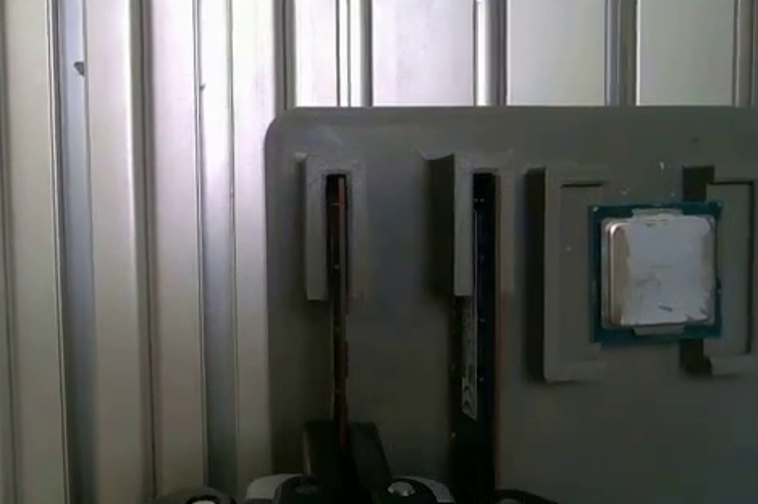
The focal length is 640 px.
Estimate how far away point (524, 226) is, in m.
0.18
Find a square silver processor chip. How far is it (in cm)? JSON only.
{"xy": [658, 257], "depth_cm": 16.9}
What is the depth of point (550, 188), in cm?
16.8
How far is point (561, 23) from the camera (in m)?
0.18
